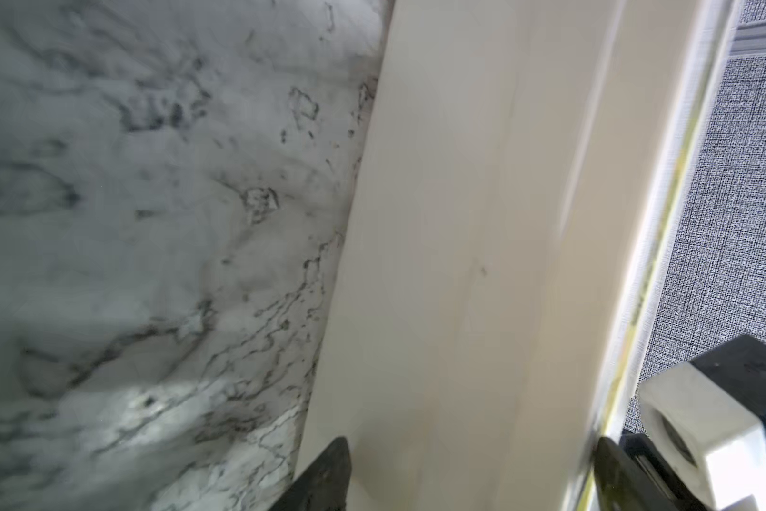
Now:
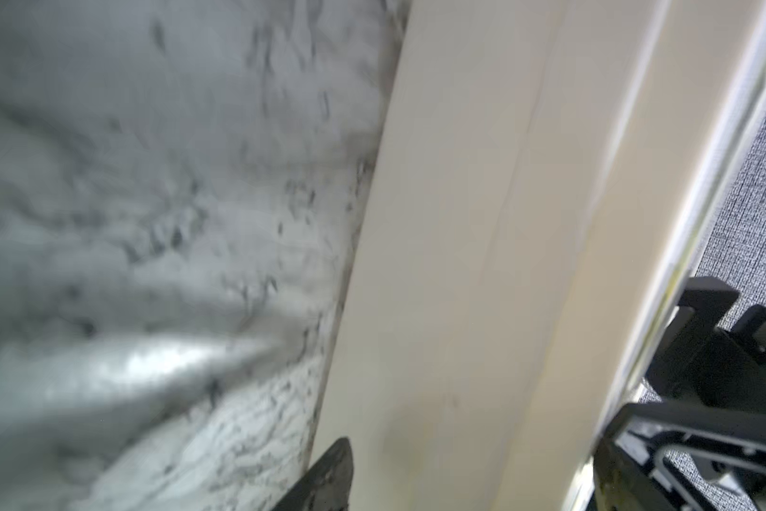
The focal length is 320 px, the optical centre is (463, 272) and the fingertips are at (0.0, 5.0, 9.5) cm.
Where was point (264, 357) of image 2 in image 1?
[263, 281]
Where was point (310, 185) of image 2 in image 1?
[314, 96]
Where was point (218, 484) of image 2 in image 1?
[206, 434]
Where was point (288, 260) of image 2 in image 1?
[290, 173]
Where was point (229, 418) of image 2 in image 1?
[222, 350]
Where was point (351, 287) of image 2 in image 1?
[351, 223]
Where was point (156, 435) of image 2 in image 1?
[138, 352]
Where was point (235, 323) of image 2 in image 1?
[234, 232]
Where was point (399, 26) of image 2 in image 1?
out of view
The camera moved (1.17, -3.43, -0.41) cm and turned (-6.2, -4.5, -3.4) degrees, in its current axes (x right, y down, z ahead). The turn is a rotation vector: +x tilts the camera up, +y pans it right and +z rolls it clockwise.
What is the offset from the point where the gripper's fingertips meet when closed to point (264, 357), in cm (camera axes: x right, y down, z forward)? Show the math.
In image 1: (263, 281)
Lens distortion: small
Without the rotation = (263, 281) rotated by (6.2, 4.5, 3.4) degrees = (296, 236)
Parallax in y = 236 − 357 = -121 px
Pixels from centre = 236 − 272 = -36 px
Depth = (focal length × move down − pixels from centre × move ahead) ÷ parallax = (320 × (-3.43) − (-36) × (-0.41)) ÷ (-121) = (-1097.6 − 14.76) ÷ (-121) = -1112.36 ÷ (-121) = 9.2 cm
Right of the camera = (x − centre x) × depth ÷ focal length = (264 − 463) × 9.2 ÷ 320 = -5.7 cm
Down from the camera = (y − centre y) × depth ÷ focal length = (357 − 272) × 9.2 ÷ 320 = 2.4 cm
Offset = (right, down, depth) − fingertips = (-5.7, 2.4, 9.2) − (0.0, 5.0, 9.5) = (-5.7, -2.6, -0.3) cm
Between the fingers? no
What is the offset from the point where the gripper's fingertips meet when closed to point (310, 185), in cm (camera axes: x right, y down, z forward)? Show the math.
In image 1: (314, 96)
Lens distortion: small
Without the rotation = (314, 96) rotated by (6.2, 4.5, 3.4) degrees = (346, 46)
Parallax in y = 46 − 185 = -139 px
Pixels from centre = 46 − 272 = -226 px
Depth = (focal length × move down − pixels from centre × move ahead) ÷ parallax = (320 × (-3.43) − (-226) × (-0.41)) ÷ (-139) = (-1097.6 − 92.66) ÷ (-139) = -1190.26 ÷ (-139) = 8.6 cm
Right of the camera = (x − centre x) × depth ÷ focal length = (310 − 463) × 8.6 ÷ 320 = -4.1 cm
Down from the camera = (y − centre y) × depth ÷ focal length = (185 − 272) × 8.6 ÷ 320 = -2.3 cm
Offset = (right, down, depth) − fingertips = (-4.1, -2.3, 8.6) − (0.0, 5.0, 9.5) = (-4.1, -7.3, -0.9) cm
Between the fingers? no
